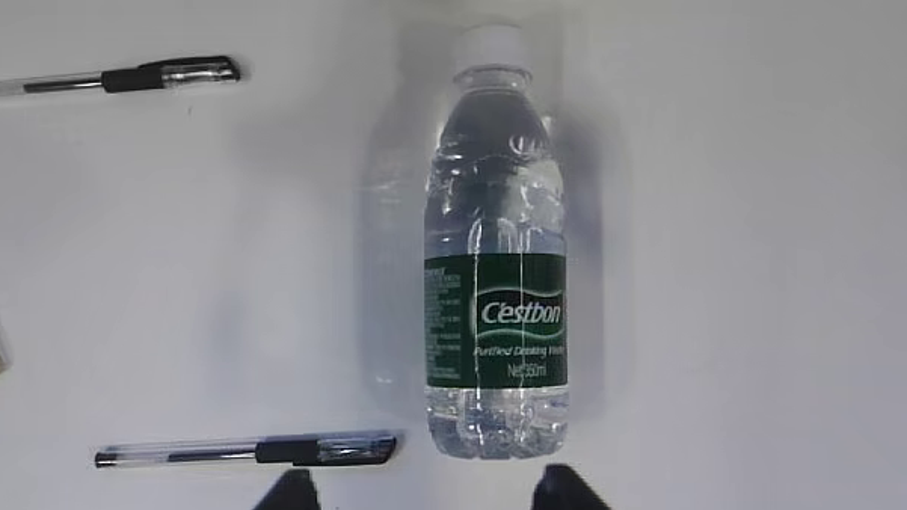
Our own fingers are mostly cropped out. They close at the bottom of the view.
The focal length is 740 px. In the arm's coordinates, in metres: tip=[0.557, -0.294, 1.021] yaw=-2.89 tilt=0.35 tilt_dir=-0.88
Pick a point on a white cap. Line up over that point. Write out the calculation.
White cap: at (486, 46)
Where the gripper would land: (478, 349)
Offset right in the picture ≈ 0.001 m
Offset up in the picture ≈ 0.121 m
Picture right, in the arm's axes = (cos(yaw), sin(yaw)) = (cos(-2.89), sin(-2.89)) = (-0.969, -0.249)
Picture up, in the arm's axes = (-sin(yaw), cos(yaw)) = (0.249, -0.969)
Move = offset right × picture right + offset up × picture up = 0.001 × (-0.969, -0.249) + 0.121 × (0.249, -0.969) = (0.029, -0.117) m
Goal = tip + move = (0.557, -0.294) + (0.029, -0.117) = (0.586, -0.411) m
Distance to move = √(0.029² + (-0.117)²) = 0.121 m
Lined up already (within 0.02 m)? 0.121 ≥ 0.02, so no
